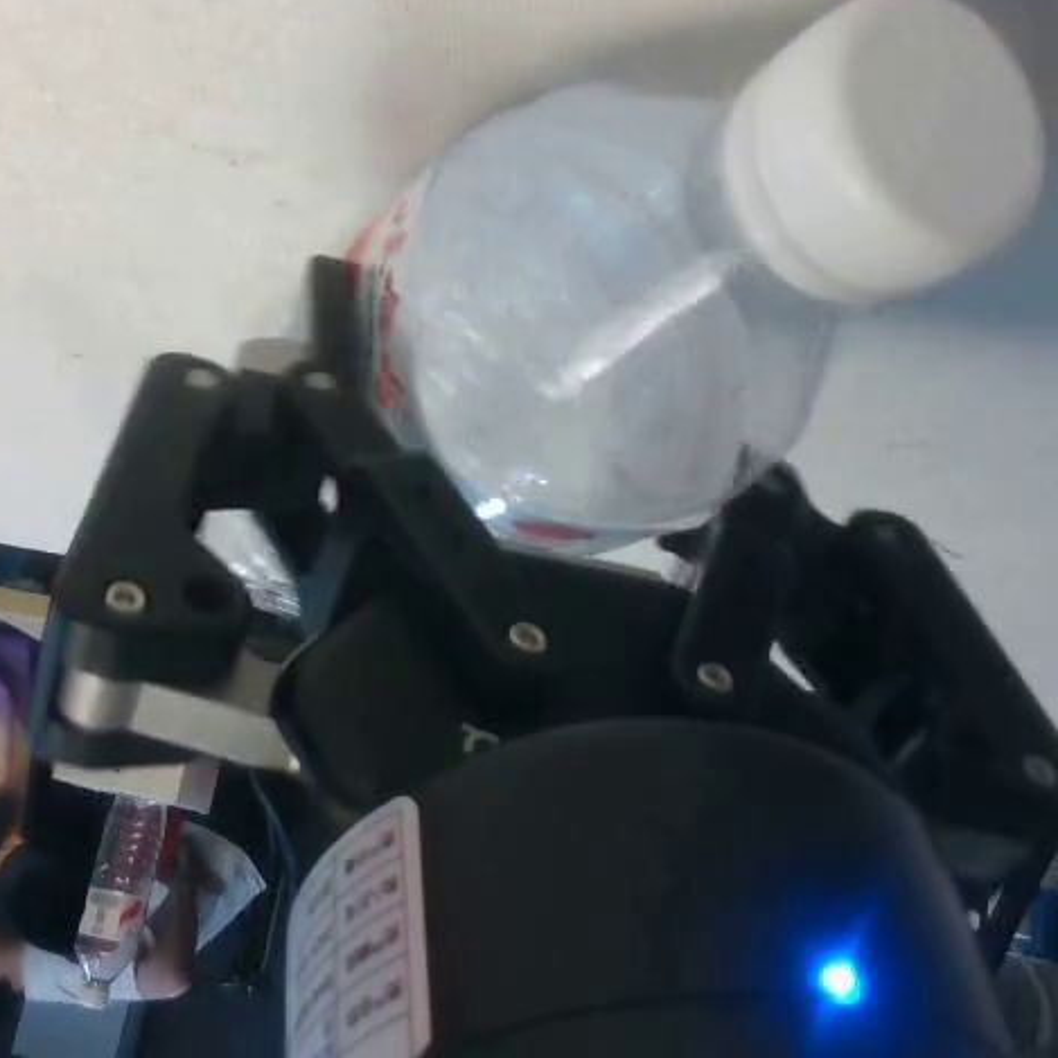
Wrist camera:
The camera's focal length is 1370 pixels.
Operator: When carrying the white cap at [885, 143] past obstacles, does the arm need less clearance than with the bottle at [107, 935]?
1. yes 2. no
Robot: 1.
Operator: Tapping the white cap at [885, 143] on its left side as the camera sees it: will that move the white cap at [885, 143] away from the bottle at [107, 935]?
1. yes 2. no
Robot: 1.
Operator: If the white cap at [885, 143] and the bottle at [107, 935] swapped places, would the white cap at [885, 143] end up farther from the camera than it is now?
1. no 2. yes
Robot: 2.
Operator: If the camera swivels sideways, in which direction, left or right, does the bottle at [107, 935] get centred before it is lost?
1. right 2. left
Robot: 2.
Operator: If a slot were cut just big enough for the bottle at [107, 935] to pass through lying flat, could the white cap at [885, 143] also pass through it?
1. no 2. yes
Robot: 2.
